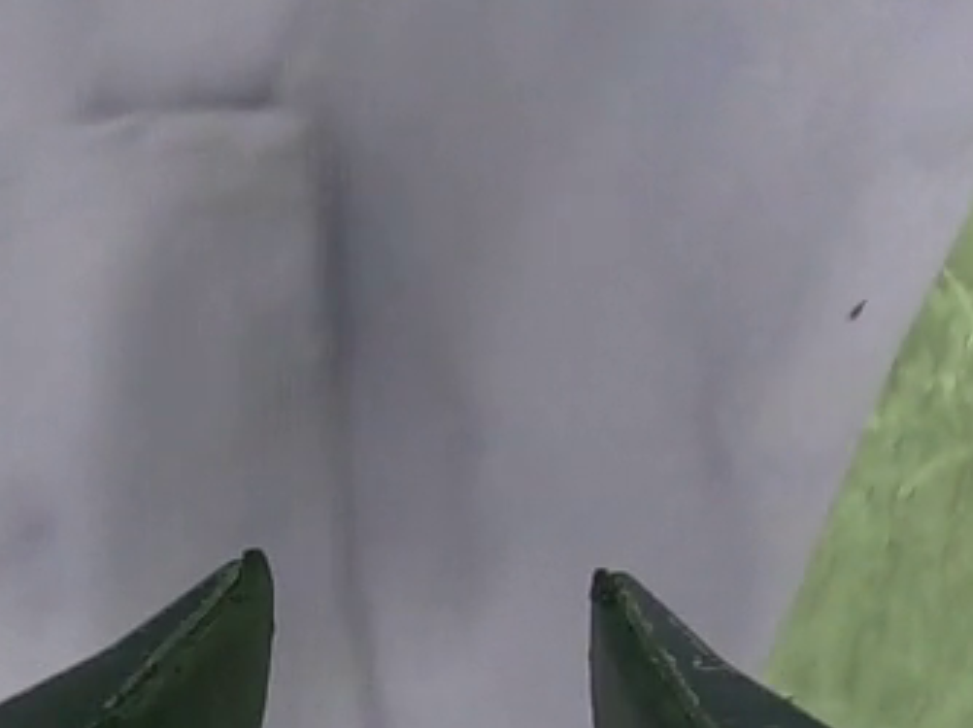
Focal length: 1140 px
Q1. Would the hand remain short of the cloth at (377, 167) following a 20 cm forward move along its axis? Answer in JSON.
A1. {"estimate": false}

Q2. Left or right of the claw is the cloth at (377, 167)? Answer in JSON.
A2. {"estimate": "left"}

